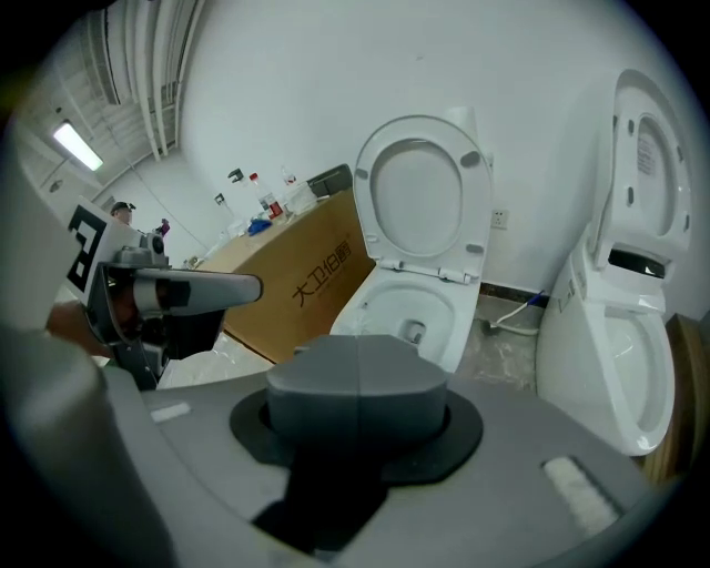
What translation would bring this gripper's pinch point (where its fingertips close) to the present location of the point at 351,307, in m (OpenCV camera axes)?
(-0.014, 0.031, 0.412)

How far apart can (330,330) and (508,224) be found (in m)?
0.88

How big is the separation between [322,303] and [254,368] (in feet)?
2.42

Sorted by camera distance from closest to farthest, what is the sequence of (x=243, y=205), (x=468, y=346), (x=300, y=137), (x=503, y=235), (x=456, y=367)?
(x=456, y=367) < (x=503, y=235) < (x=468, y=346) < (x=300, y=137) < (x=243, y=205)

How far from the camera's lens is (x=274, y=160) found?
0.93 metres

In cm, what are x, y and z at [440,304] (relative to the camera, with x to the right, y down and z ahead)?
(25.9, 7.3, 48.8)

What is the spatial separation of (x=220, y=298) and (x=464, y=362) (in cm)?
82.0

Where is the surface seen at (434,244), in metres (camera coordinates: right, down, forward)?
(0.205, -0.098, 0.421)

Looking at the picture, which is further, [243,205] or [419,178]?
[243,205]

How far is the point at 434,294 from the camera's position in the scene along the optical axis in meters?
0.49

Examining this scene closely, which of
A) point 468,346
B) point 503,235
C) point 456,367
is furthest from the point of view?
point 468,346

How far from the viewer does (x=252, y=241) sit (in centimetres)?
56.8

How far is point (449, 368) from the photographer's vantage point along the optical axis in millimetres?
302

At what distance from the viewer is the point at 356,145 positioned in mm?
619

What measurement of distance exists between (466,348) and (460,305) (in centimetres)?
39.9

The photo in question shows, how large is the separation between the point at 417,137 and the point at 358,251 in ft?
1.90

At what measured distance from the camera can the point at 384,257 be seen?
556 mm

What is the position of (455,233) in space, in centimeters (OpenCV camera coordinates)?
(23.3, -11.4, 36.0)

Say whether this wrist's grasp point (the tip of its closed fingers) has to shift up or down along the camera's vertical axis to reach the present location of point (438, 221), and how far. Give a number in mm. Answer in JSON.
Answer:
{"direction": "up", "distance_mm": 201}

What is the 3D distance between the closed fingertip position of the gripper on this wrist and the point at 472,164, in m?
0.39

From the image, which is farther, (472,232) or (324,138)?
(324,138)

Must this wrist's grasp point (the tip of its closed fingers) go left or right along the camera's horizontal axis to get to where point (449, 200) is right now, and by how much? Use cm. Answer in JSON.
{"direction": "right", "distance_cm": 21.4}

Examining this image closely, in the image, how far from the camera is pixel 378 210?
45.7 centimetres

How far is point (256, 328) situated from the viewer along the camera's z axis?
483mm

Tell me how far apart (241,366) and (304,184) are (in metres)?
1.20

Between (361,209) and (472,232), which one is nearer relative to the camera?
(472,232)

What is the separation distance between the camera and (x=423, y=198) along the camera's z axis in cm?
36.6
